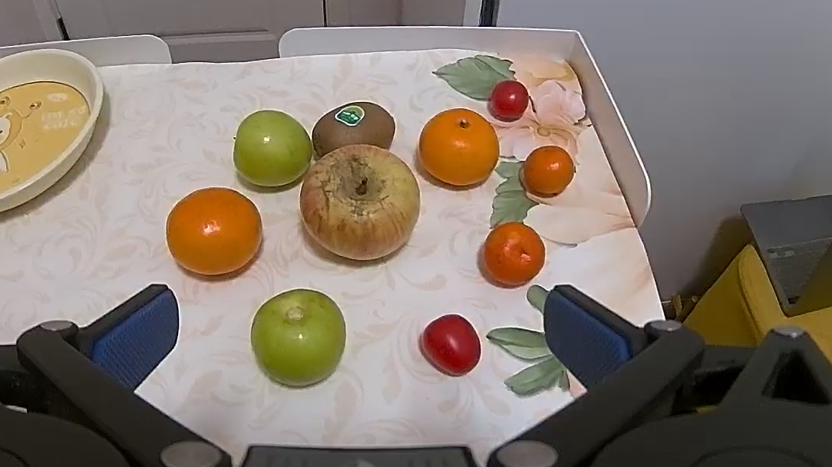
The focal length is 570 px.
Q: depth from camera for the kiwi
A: 0.412m
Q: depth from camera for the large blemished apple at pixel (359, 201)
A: 0.336m
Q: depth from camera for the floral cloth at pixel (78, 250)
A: 0.374m
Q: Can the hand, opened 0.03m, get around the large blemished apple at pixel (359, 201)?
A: No
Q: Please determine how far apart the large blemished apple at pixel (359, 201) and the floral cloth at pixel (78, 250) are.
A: 0.209m
